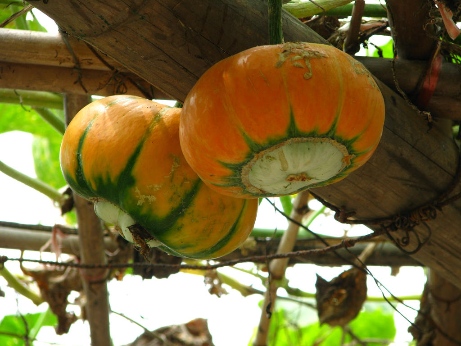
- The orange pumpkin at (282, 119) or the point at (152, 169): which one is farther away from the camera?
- the point at (152, 169)
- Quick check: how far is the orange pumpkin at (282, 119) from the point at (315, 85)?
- 4.8 centimeters
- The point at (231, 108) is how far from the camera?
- 65.5 centimeters
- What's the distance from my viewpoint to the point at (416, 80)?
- 87.3 centimeters
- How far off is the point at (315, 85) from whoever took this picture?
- 64.5 centimeters
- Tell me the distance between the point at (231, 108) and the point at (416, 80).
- 33.1 centimeters
